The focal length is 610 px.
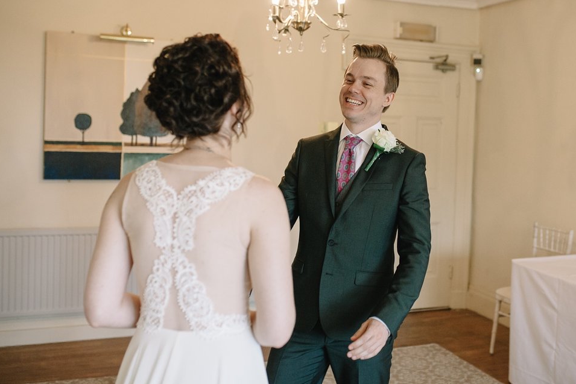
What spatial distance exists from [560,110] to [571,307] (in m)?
1.90

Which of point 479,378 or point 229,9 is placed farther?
point 229,9

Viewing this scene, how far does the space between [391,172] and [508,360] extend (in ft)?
8.89

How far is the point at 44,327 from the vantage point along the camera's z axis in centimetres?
445

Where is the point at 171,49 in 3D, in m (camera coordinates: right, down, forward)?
(-0.26, -0.32, 1.36)

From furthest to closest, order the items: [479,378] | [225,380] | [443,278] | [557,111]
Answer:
[443,278] → [557,111] → [479,378] → [225,380]

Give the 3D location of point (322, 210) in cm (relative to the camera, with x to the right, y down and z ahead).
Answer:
(12, 6, 215)

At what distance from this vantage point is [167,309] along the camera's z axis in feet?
4.73

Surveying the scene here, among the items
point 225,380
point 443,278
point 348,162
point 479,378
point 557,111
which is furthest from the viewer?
point 443,278

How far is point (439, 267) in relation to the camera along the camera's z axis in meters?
5.62

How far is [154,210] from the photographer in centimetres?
139

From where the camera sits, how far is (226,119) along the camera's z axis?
141cm

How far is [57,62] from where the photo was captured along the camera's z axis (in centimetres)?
437

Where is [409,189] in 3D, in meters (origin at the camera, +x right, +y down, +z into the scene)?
(0.42, -0.01, 2.10)

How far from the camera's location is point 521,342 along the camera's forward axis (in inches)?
144

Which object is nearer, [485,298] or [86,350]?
[86,350]

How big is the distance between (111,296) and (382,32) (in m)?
4.30

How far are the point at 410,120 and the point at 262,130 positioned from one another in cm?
140

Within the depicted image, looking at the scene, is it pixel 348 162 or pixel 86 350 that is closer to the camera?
pixel 348 162

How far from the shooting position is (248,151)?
4921mm

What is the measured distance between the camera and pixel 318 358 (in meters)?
2.13

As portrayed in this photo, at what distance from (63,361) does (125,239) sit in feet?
9.96

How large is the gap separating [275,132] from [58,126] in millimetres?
1663
